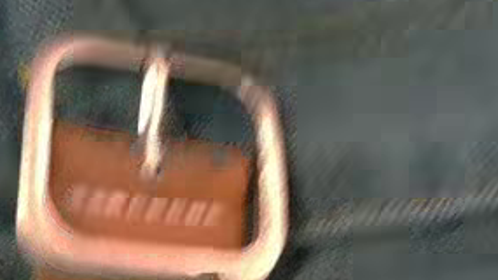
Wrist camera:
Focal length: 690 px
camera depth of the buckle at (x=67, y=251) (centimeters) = 10.1
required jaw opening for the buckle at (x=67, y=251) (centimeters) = 4.3
